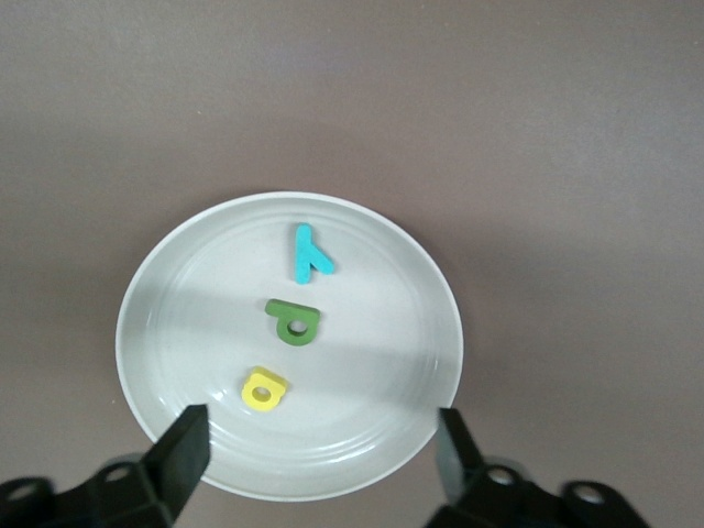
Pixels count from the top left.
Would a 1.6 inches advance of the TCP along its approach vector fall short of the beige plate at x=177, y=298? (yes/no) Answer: Yes.
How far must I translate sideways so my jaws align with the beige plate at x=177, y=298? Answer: 9.1 centimetres left.
